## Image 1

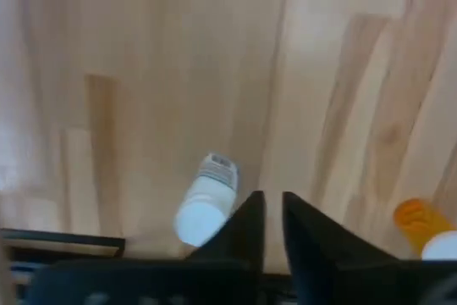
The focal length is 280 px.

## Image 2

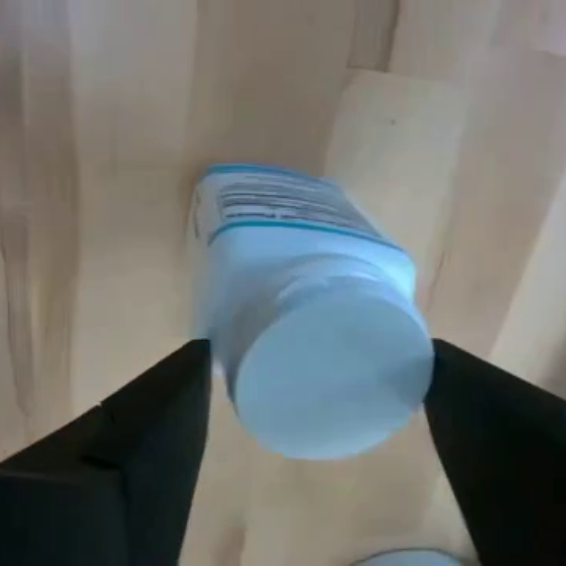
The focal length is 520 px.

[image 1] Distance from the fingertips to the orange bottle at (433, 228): 21 cm.
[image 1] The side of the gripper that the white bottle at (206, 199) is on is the left.
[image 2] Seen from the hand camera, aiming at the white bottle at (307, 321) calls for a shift up.
